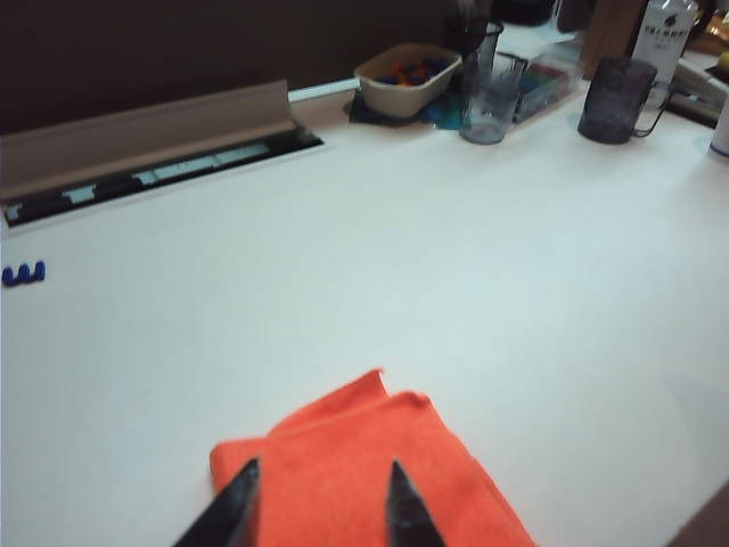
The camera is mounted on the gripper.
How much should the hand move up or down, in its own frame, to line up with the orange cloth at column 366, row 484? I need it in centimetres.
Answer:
19 down
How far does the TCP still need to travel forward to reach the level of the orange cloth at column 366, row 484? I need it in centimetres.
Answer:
15
